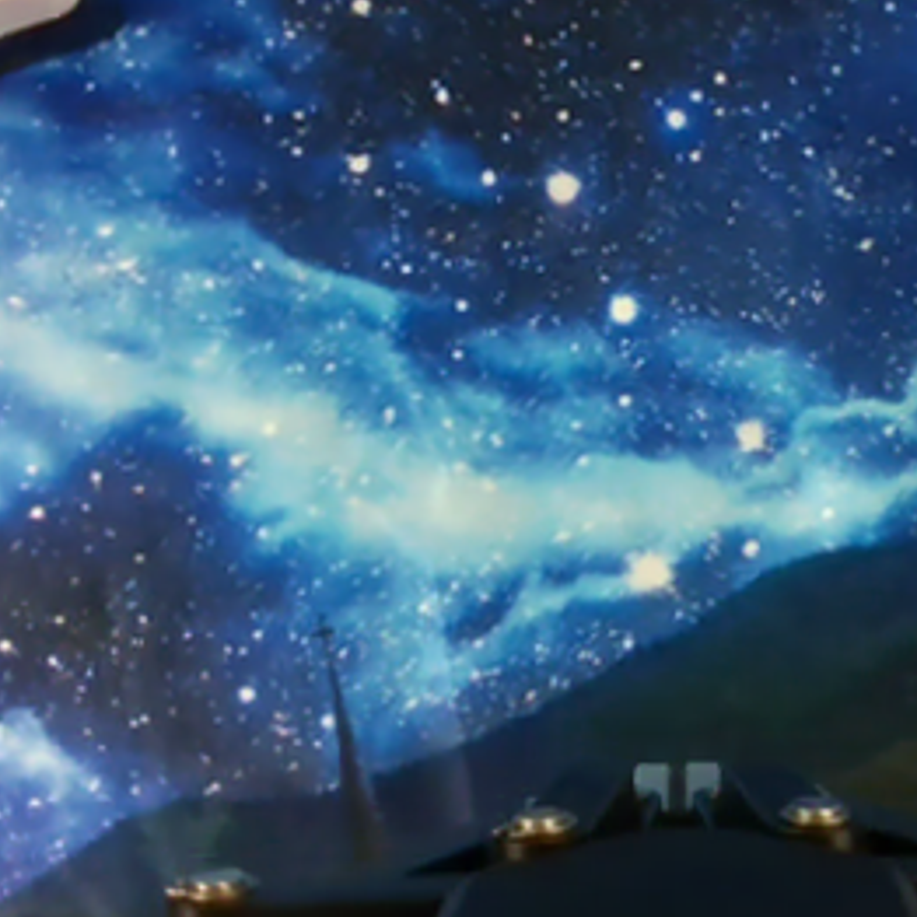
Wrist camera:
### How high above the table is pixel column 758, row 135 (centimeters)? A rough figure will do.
Its height is 0 centimetres.

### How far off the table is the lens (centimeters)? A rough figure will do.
The camera is at 46 centimetres.

